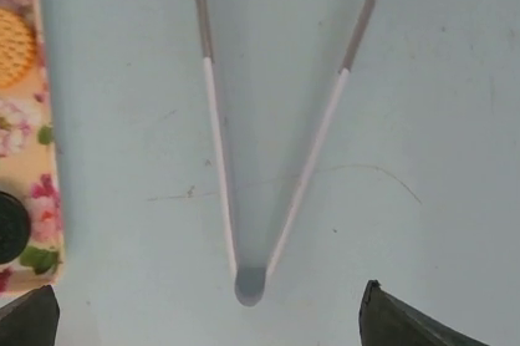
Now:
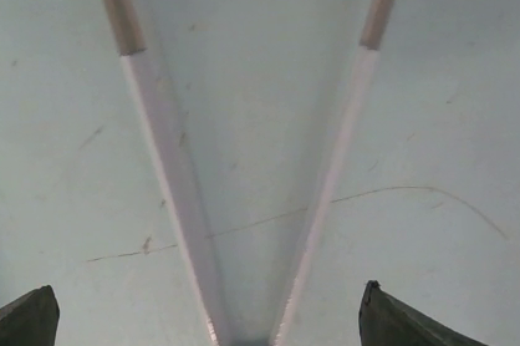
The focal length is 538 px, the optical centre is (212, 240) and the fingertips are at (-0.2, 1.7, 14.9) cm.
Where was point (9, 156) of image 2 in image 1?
[110, 121]
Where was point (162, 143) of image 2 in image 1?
[219, 119]
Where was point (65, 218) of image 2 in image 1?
[138, 168]
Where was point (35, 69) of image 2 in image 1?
[142, 67]
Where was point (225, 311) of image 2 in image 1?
[239, 244]
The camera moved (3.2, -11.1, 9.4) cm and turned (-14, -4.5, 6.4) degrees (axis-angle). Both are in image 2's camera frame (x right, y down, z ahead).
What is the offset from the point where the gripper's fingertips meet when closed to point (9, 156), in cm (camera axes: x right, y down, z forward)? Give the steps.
Same point in image 1: (110, 121)
Lens distortion: small
Without the rotation = (110, 121) rotated by (14, 4.5, -6.4) degrees = (125, -14)
Parallax in y = -14 - 156 = -170 px
Pixels from centre = -14 - 240 = -254 px
Depth = (focal length * move down - pixels from centre * move ahead) / parallax = (538 * (-11.1) - (-254) * 9.4) / (-170) = (-5971.8 - (-2387.6)) / (-170) = -3584.2 / (-170) = 21.1 cm
Right of the camera = (x - centre x) * depth / focal length = (9 - 212) * 21.1 / 538 = -8.0 cm
Down from the camera = (y - centre y) * depth / focal length = (156 - 240) * 21.1 / 538 = -3.3 cm
Offset = (right, down, depth) - fingertips = (-8.0, -3.3, 21.1) - (-0.2, 1.7, 14.9) = (-7.8, -5.0, 6.2) cm
If I closed now, would that point be between the fingertips? no
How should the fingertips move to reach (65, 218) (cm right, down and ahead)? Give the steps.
Same point in image 1: (138, 168)
Lens distortion: small
Without the rotation = (138, 168) rotated by (14, 4.5, -6.4) degrees = (162, 35)
Parallax in y = 35 - 218 = -183 px
Pixels from centre = 35 - 240 = -205 px
Depth = (focal length * move down - pixels from centre * move ahead) / parallax = (538 * (-11.1) - (-205) * 9.4) / (-183) = (-5971.8 - (-1927)) / (-183) = -4044.8 / (-183) = 22.1 cm
Right of the camera = (x - centre x) * depth / focal length = (65 - 212) * 22.1 / 538 = -6.0 cm
Down from the camera = (y - centre y) * depth / focal length = (218 - 240) * 22.1 / 538 = -0.9 cm
Offset = (right, down, depth) - fingertips = (-6.0, -0.9, 22.1) - (-0.2, 1.7, 14.9) = (-5.8, -2.6, 7.2) cm
If I closed now, would that point be between the fingertips? no
